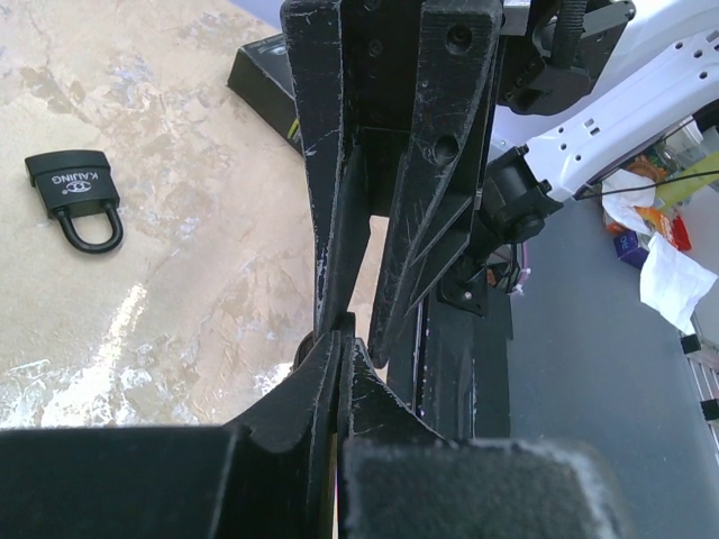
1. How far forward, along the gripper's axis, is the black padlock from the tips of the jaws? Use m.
about 0.203 m
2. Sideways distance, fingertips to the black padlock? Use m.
0.224 m left
